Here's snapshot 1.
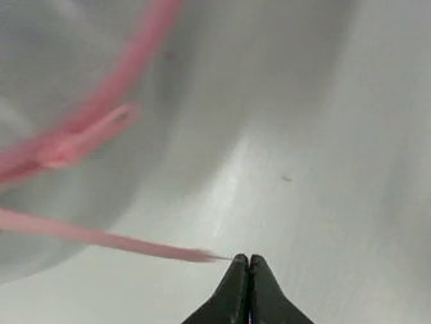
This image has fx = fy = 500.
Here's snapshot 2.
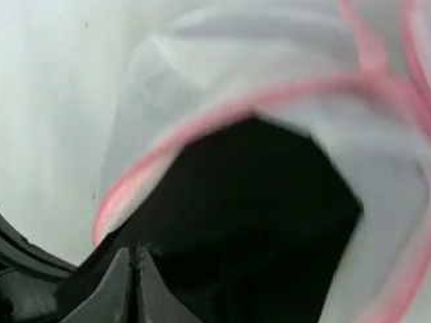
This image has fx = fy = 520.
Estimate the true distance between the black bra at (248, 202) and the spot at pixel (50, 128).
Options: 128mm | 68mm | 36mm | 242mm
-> 242mm
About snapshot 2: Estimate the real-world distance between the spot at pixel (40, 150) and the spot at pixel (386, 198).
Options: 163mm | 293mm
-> 293mm
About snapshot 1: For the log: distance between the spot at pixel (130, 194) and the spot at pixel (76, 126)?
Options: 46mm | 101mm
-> 46mm
